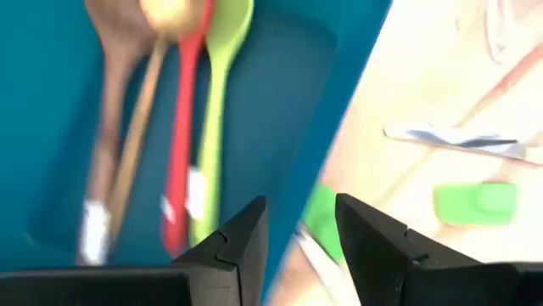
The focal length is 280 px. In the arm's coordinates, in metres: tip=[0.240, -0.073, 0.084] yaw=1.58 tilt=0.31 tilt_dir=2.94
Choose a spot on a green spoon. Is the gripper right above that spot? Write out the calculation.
Green spoon: at (232, 15)
Where the gripper would land: (279, 175)
Offset right in the picture ~ -0.032 m
Offset up in the picture ~ 0.111 m
Picture right, in the arm's axes = (cos(yaw), sin(yaw)) = (cos(1.58), sin(1.58)) = (-0.009, 1.000)
Picture up, in the arm's axes = (-sin(yaw), cos(yaw)) = (-1.000, -0.009)
Move = offset right * picture right + offset up * picture up = -0.032 * (-0.009, 1.000) + 0.111 * (-1.000, -0.009) = (-0.111, -0.033) m
New position = tip + move = (0.240, -0.073) + (-0.111, -0.033) = (0.129, -0.106) m
Length of the move = sqrt((-0.111)**2 + (-0.033)**2) = 0.116 m
Lined up (within 0.02 m)? 0.116 >= 0.02, so no
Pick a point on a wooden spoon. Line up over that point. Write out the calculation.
Wooden spoon: at (127, 34)
Where the gripper would land: (279, 175)
Offset right in the picture ~ -0.108 m
Offset up in the picture ~ 0.102 m
Picture right, in the arm's axes = (cos(yaw), sin(yaw)) = (cos(1.58), sin(1.58)) = (-0.009, 1.000)
Picture up, in the arm's axes = (-sin(yaw), cos(yaw)) = (-1.000, -0.009)
Move = offset right * picture right + offset up * picture up = -0.108 * (-0.009, 1.000) + 0.102 * (-1.000, -0.009) = (-0.101, -0.109) m
New position = tip + move = (0.240, -0.073) + (-0.101, -0.109) = (0.139, -0.182) m
Length of the move = sqrt((-0.101)**2 + (-0.109)**2) = 0.149 m
Lined up already (within 0.02 m)? 0.149 >= 0.02, so no
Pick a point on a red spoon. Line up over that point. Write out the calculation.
Red spoon: at (191, 42)
Where the gripper would land: (279, 175)
Offset right in the picture ~ -0.061 m
Offset up in the picture ~ 0.096 m
Picture right, in the arm's axes = (cos(yaw), sin(yaw)) = (cos(1.58), sin(1.58)) = (-0.009, 1.000)
Picture up, in the arm's axes = (-sin(yaw), cos(yaw)) = (-1.000, -0.009)
Move = offset right * picture right + offset up * picture up = -0.061 * (-0.009, 1.000) + 0.096 * (-1.000, -0.009) = (-0.095, -0.062) m
New position = tip + move = (0.240, -0.073) + (-0.095, -0.062) = (0.145, -0.135) m
Length of the move = sqrt((-0.095)**2 + (-0.062)**2) = 0.113 m
Lined up already (within 0.02 m)? 0.113 >= 0.02, so no
